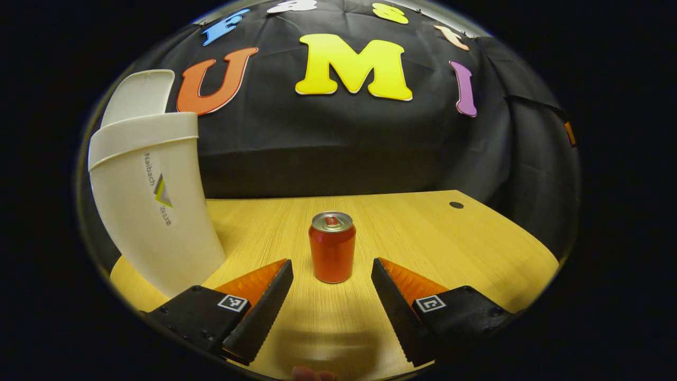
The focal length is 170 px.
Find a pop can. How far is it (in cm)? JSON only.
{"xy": [331, 247], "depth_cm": 19.3}
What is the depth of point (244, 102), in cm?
36.3
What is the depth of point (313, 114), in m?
0.407
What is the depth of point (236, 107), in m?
0.363
